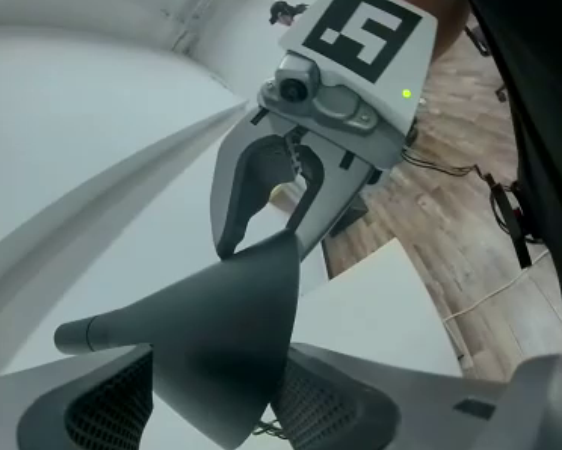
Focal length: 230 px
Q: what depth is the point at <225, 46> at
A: It's roughly 328 cm from the lens.
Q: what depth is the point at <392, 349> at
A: It's roughly 42 cm from the lens.
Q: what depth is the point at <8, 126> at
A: It's roughly 34 cm from the lens.
